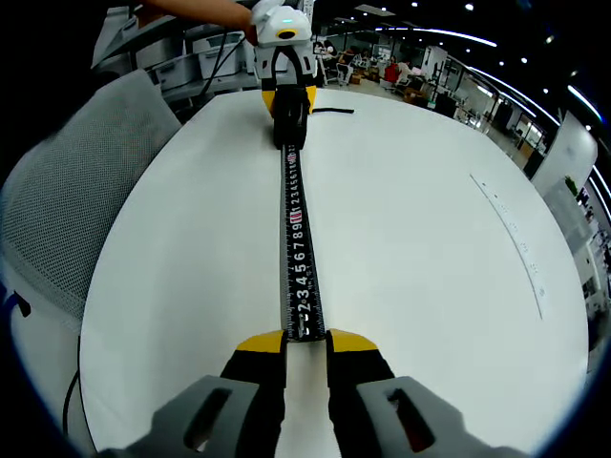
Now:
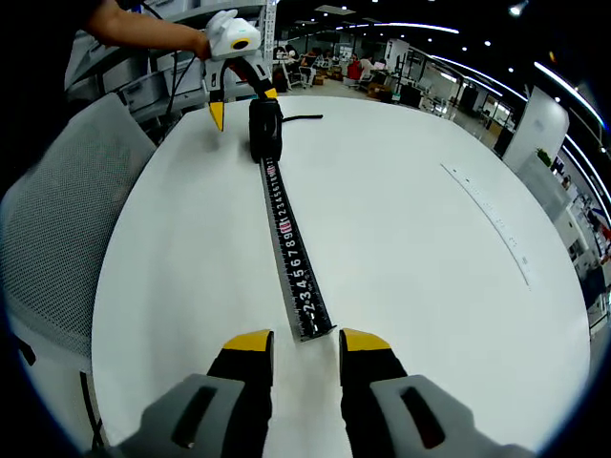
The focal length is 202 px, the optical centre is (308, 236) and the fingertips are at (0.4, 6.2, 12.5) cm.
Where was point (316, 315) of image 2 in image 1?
[311, 317]
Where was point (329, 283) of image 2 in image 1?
[333, 284]
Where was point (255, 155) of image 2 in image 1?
[277, 141]
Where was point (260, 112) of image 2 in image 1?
[285, 97]
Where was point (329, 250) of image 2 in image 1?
[340, 248]
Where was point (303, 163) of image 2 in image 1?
[328, 157]
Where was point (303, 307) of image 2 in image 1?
[297, 306]
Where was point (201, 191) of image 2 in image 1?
[218, 172]
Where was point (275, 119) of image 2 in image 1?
[301, 106]
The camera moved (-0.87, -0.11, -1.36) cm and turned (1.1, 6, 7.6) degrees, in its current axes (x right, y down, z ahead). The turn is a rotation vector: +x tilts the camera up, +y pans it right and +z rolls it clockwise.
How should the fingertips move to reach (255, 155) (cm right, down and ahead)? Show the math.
In image 1: (277, 141)
Lens distortion: too large to triangulate
Depth by eye ≈ 26.2 cm
Right of the camera ≈ -7.5 cm
Down from the camera ≈ -11.5 cm
Offset = (right, down, depth) - fingertips = (-7.5, -11.5, 26.2) - (0.4, 6.2, 12.5) = (-7.9, -17.7, 13.7) cm
Between the fingers? no
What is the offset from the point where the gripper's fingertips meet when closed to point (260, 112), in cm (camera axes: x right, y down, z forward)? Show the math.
In image 1: (285, 97)
Lens distortion: too large to triangulate
Depth by eye ≈ 22.5 cm
Right of the camera ≈ -6.4 cm
Down from the camera ≈ -16.4 cm
Offset = (right, down, depth) - fingertips = (-6.4, -16.4, 22.5) - (0.4, 6.2, 12.5) = (-6.8, -22.6, 10.0) cm
Between the fingers? no
